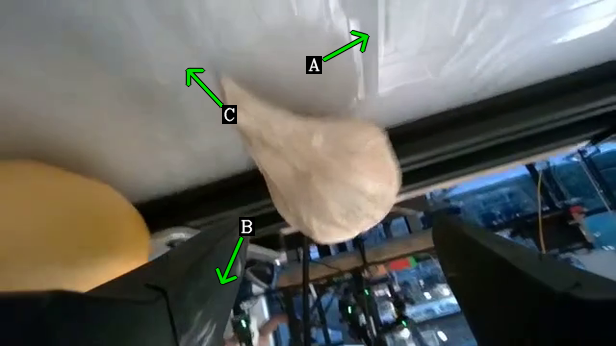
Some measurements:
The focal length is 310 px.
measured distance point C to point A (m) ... 0.060
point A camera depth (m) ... 0.107
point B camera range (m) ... 0.085
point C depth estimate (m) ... 0.099
